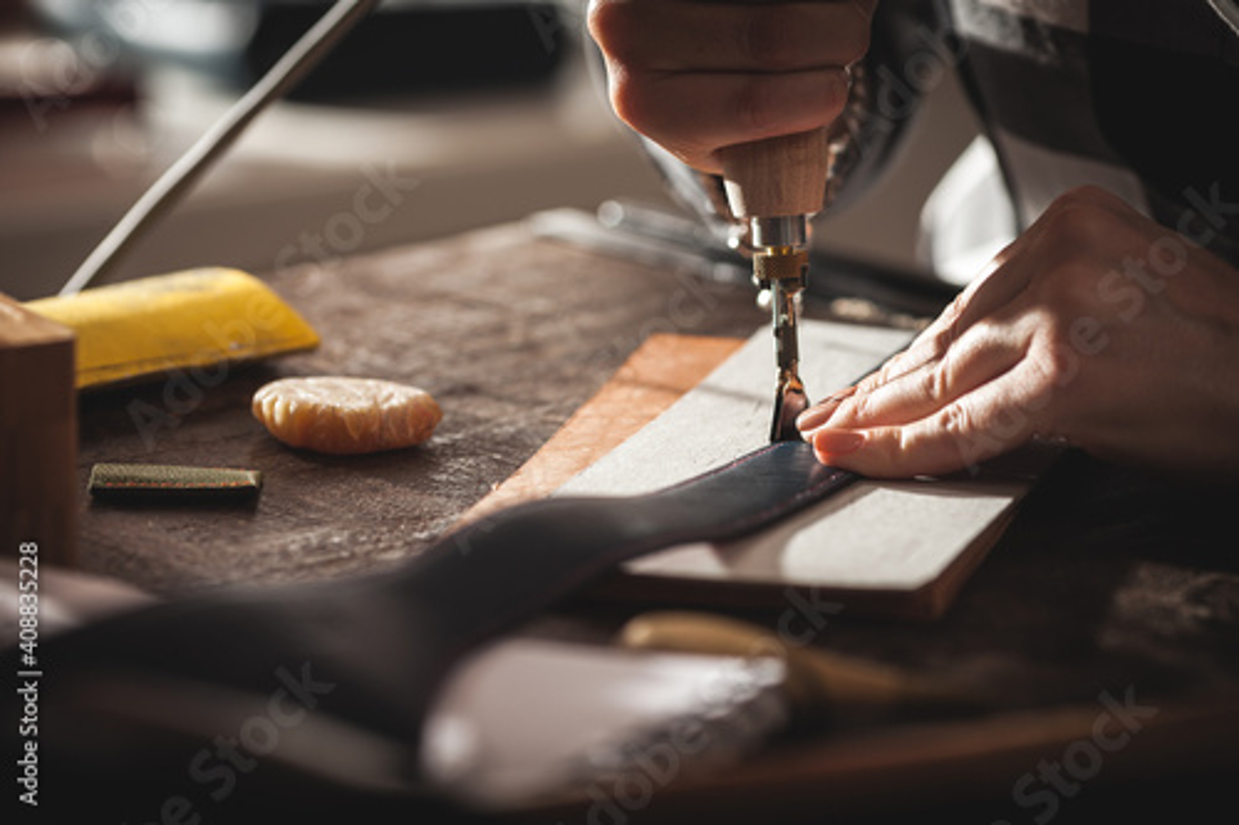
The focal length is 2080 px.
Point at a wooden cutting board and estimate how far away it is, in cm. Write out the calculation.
Position in the image: (804, 551)
Opposite edges: (566, 427), (987, 546)
Apparent span = √((987 − 566)² + (546 − 427)²) = 437 px
True span ≈ 13.3 cm
Distance = focal length × true span ÷ apparent span = 2080 × 13.3 ÷ 437 = 63.3 cm
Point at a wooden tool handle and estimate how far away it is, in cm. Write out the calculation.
Position in the image: (776, 174)
Opposite edges: (727, 189), (828, 162)
Apparent span = √((828 − 727)² + (189 − 162)²) = 105 px
True span ≈ 3.4 cm
Distance = focal length × true span ÷ apparent span = 2080 × 3.4 ÷ 105 = 67.4 cm
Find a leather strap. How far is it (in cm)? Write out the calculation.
Position in the image: (370, 623)
Opposite edges: (43, 734), (846, 474)
Apparent span = √((846 − 43)² + (734 − 474)²) = 844 px
True span ≈ 21.2 cm
Distance = focal length × true span ÷ apparent span = 2080 × 21.2 ÷ 844 = 52.2 cm
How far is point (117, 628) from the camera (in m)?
0.509
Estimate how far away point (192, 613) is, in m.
0.519
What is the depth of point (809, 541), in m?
0.598
